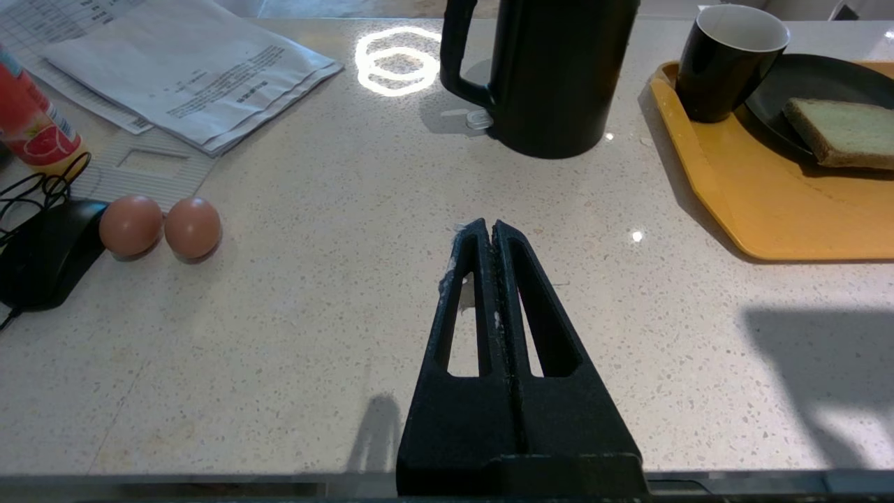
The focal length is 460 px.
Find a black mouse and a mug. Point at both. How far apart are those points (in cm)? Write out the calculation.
Black mouse: pixel (42, 255), depth ≈ 38.2 cm
Mug: pixel (730, 59), depth ≈ 44.8 cm
Difference in the image plane ≈ 65.4 cm
Depth difference = 44.8 - 38.2 = 6.6 cm
Straight-line distance = sqrt(difference in the image plane^2 + depth difference^2) = sqrt(65.4^2 + 6.6^2) = 65.7 cm
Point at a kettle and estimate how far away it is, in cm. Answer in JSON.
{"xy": [558, 77], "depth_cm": 41.5}
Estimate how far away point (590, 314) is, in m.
0.383
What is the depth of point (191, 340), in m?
0.365
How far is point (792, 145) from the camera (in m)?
0.498
